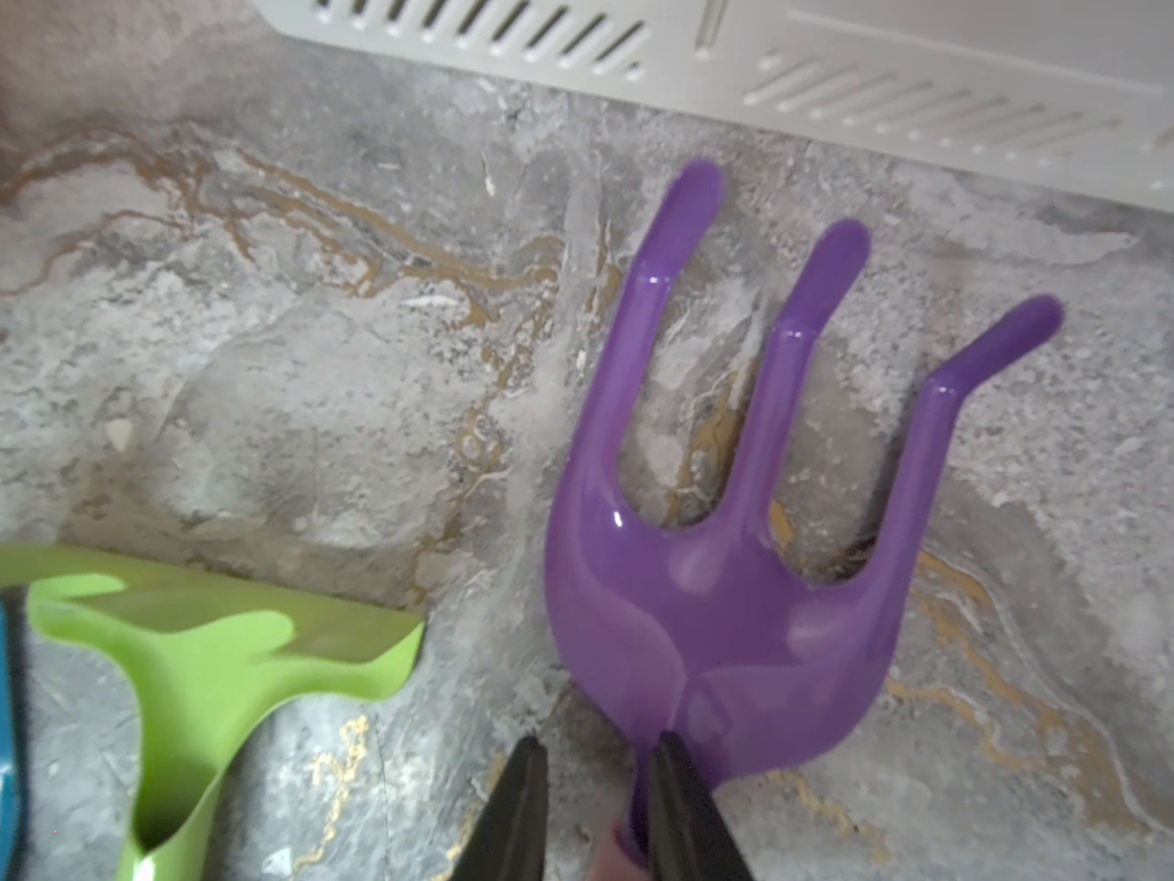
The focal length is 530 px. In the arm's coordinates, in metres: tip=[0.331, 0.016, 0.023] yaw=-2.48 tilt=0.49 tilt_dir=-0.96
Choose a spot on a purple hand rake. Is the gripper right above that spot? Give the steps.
Purple hand rake: pixel (702, 621)
Going straight down, the gripper lands at: (604, 727)
Error right in the picture ~ 0.018 m
Error up in the picture ~ 0.024 m
Picture right, in the arm's axes = (cos(yaw), sin(yaw)) = (cos(-2.48), sin(-2.48)) = (-0.789, -0.614)
Picture up, in the arm's axes = (-sin(yaw), cos(yaw)) = (0.614, -0.789)
Move = error right * picture right + error up * picture up = 0.018 * (-0.789, -0.614) + 0.024 * (0.614, -0.789) = (0.001, -0.030) m
New position = tip + move = (0.331, 0.016) + (0.001, -0.030) = (0.332, -0.014) m
Distance to move = sqrt(0.001**2 + (-0.030)**2) = 0.030 m
Lined up (within 0.02 m)? 0.030 >= 0.02, so no
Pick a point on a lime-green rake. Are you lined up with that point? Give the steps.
Lime-green rake: pixel (204, 645)
Going straight down, the gripper lands at: (604, 727)
Error right in the picture ~ -0.073 m
Error up in the picture ~ 0.020 m
Picture right, in the arm's axes = (cos(yaw), sin(yaw)) = (cos(-2.48), sin(-2.48)) = (-0.789, -0.614)
Picture up, in the arm's axes = (-sin(yaw), cos(yaw)) = (0.614, -0.789)
Move = error right * picture right + error up * picture up = -0.073 * (-0.789, -0.614) + 0.020 * (0.614, -0.789) = (0.070, 0.029) m
New position = tip + move = (0.331, 0.016) + (0.070, 0.029) = (0.401, 0.045) m
Distance to move = sqrt(0.070**2 + 0.029**2) = 0.076 m
Lined up (within 0.02 m)? 0.076 >= 0.02, so no
